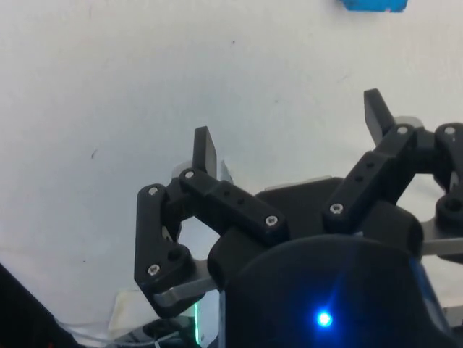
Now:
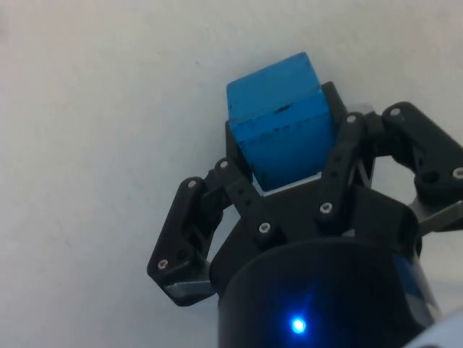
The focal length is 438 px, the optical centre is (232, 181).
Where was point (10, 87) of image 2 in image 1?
out of view
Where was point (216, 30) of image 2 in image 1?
out of view
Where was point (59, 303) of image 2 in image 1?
[49, 76]
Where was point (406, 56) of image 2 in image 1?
out of view
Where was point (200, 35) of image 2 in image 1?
out of view
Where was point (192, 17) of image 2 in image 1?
out of view
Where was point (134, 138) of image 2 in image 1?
out of view
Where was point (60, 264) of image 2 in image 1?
[71, 32]
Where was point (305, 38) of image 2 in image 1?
out of view
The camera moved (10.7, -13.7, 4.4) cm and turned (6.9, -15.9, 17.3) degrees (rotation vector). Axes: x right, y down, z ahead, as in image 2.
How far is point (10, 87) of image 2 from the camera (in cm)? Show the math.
In image 1: out of view, so can't triangulate
Depth by eye ~ 32.3 cm
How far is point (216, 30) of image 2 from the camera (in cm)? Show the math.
In image 1: out of view, so can't triangulate
Depth by eye ~ 29.9 cm
